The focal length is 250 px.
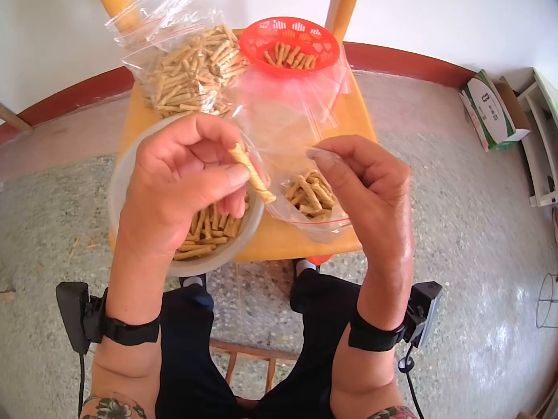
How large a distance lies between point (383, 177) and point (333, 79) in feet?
0.934

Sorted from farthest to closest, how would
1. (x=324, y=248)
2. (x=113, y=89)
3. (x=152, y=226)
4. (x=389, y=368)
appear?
(x=113, y=89), (x=324, y=248), (x=389, y=368), (x=152, y=226)

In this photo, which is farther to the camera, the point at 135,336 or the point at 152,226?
the point at 135,336

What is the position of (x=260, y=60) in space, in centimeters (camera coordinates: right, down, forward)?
(-2.5, -25.1, 36.0)

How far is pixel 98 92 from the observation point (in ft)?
2.445

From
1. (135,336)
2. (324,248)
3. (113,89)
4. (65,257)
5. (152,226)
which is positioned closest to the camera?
(152,226)

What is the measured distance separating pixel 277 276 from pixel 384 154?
600mm

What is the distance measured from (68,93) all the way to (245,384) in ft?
4.400

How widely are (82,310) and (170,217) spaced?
13.6cm

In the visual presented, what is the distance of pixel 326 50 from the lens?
1.172 ft

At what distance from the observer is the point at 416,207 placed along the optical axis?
77.5 cm

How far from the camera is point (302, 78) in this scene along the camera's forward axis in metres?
0.362

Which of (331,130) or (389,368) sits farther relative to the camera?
(331,130)

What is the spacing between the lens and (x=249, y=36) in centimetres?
34.0

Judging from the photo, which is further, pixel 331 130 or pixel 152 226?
pixel 331 130

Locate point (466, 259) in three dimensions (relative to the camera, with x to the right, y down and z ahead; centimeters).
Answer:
(75.6, 19.7, 74.7)

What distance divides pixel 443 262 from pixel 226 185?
913 mm

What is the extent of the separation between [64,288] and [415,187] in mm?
956

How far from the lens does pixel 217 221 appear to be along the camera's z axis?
0.294 m

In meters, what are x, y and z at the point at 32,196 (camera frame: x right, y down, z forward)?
(-1.037, -0.049, 0.637)

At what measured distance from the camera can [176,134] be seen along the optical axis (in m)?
0.134

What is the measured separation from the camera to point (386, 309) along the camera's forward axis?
0.181 meters

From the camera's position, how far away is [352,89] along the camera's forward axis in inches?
14.49
